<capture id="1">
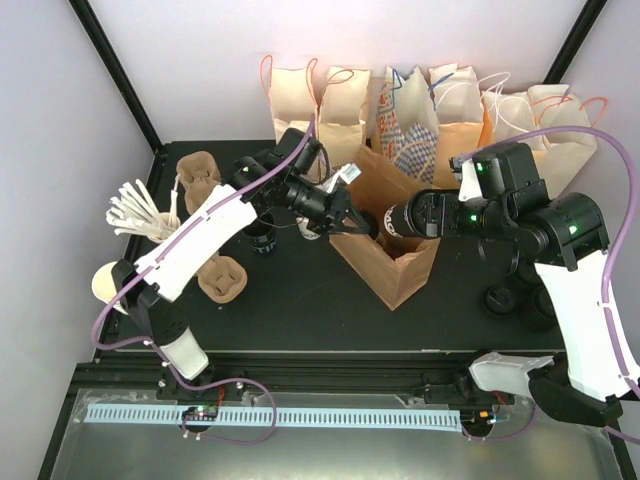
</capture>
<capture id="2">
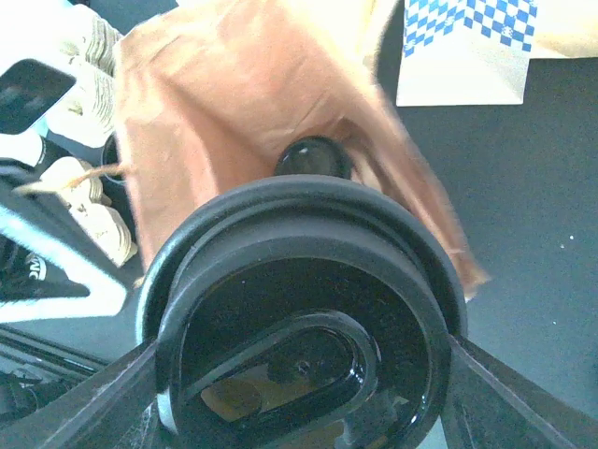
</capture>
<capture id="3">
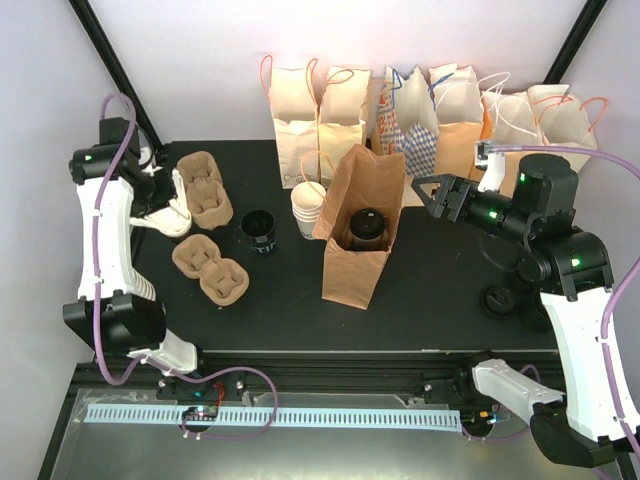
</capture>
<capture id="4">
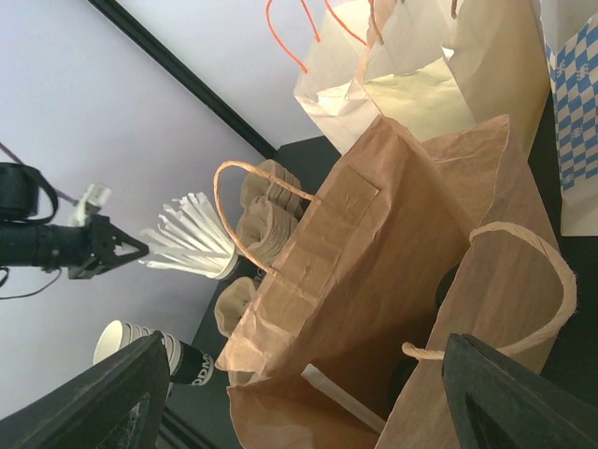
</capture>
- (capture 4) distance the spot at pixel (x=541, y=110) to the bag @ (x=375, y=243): 40.0 centimetres
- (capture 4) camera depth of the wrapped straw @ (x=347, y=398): 34.2 centimetres
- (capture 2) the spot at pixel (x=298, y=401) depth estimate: 9.7 centimetres
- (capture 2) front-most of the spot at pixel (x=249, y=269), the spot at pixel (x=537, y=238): The spot at pixel (x=249, y=269)
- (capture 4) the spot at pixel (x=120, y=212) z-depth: 80.2 centimetres
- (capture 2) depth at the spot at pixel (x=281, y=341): 8.9 centimetres
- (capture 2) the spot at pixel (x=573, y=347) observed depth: 37.7 centimetres
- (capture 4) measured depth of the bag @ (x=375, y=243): 35.0 centimetres
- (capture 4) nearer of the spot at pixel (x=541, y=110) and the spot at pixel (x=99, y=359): The spot at pixel (x=541, y=110)
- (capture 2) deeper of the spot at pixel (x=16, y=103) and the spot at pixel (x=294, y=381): The spot at pixel (x=16, y=103)
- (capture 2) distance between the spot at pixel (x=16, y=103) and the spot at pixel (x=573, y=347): 50.5 centimetres
